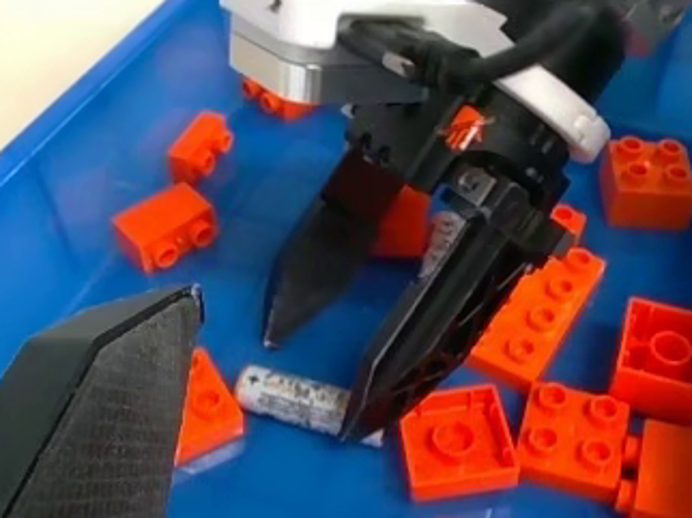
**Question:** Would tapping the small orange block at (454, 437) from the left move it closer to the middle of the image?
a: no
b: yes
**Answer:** a

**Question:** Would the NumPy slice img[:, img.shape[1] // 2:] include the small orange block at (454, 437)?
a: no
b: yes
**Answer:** b

